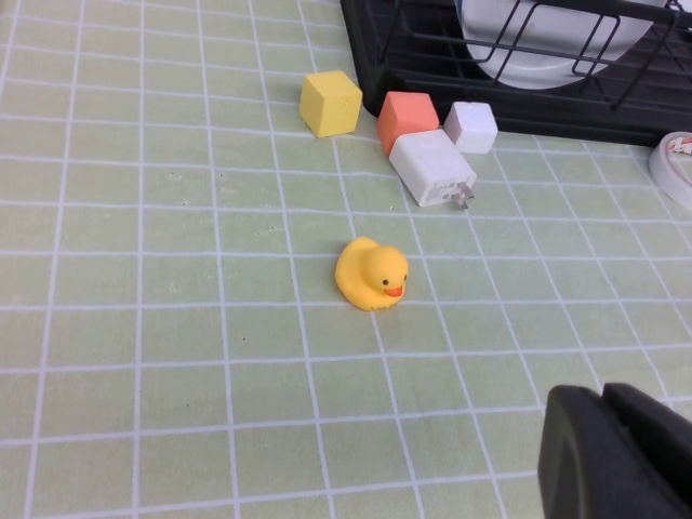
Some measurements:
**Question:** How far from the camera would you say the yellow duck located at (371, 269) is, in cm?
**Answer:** 40.4 cm

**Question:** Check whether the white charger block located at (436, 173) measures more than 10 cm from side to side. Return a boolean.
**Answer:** false

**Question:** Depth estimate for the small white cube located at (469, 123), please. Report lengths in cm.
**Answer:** 53.7 cm

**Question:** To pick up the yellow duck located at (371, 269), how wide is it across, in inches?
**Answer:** 1.9 in

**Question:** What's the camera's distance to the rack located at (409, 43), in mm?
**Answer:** 579 mm

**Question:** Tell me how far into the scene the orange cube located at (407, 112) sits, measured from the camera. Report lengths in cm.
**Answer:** 51.1 cm

